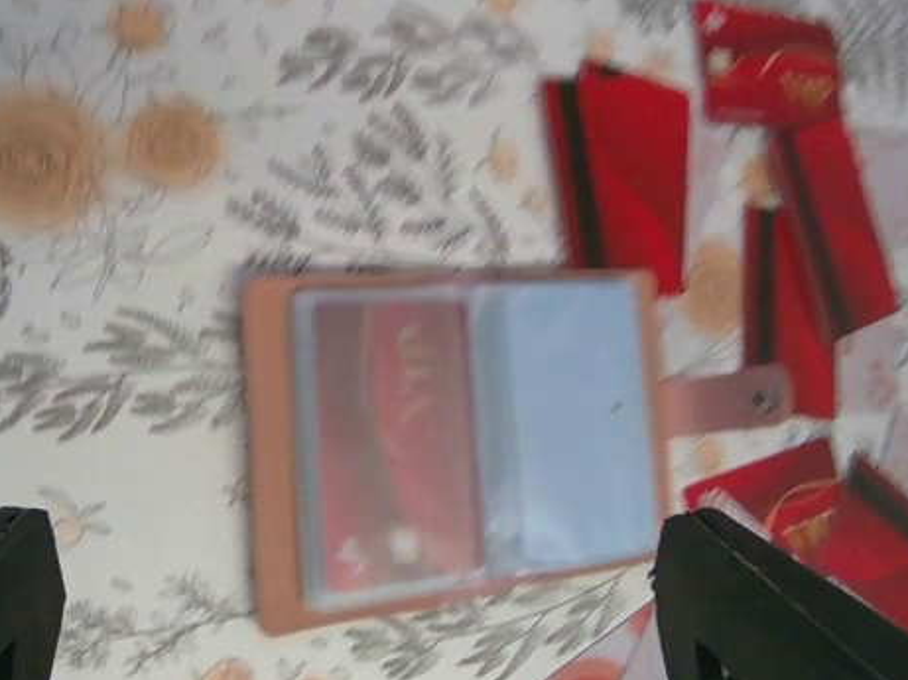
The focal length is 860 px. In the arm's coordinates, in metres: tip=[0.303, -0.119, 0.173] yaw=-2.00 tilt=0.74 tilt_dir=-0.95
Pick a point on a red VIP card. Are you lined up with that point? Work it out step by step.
Red VIP card: at (769, 52)
Going straight down, the gripper lands at: (129, 467)
Error right in the image ≈ 0.267 m
Error up in the image ≈ 0.165 m
Image right, in the arm's axes = (cos(yaw), sin(yaw)) = (cos(-2.00), sin(-2.00)) = (-0.416, -0.909)
Image up, in the arm's axes = (-sin(yaw), cos(yaw)) = (0.909, -0.416)
Move = error right × image right + error up × image up = 0.267 × (-0.416, -0.909) + 0.165 × (0.909, -0.416) = (0.039, -0.311) m
Target = tip + move = (0.303, -0.119) + (0.039, -0.311) = (0.342, -0.430) m
Distance to move = √(0.039² + (-0.311)²) = 0.313 m
Lined up (within 0.02 m)? 0.313 ≥ 0.02, so no
